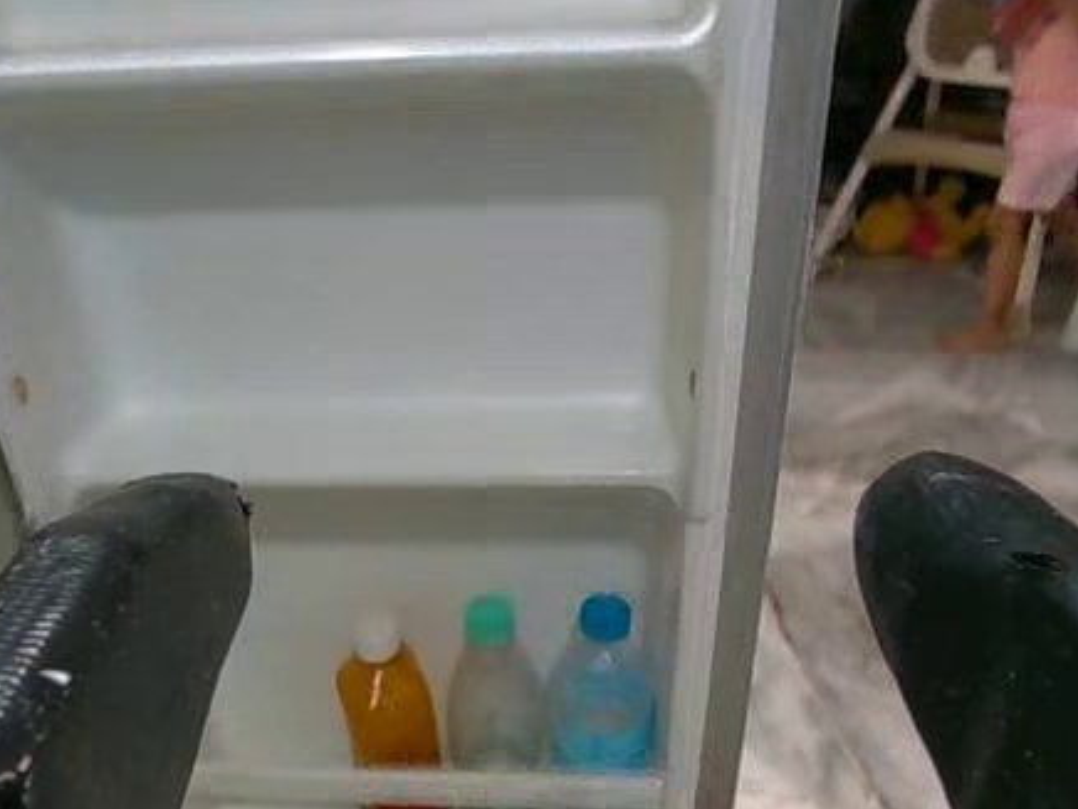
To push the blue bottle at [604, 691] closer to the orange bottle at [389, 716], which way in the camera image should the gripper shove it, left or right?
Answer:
left
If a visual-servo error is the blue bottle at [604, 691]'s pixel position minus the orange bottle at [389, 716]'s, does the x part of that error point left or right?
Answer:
right
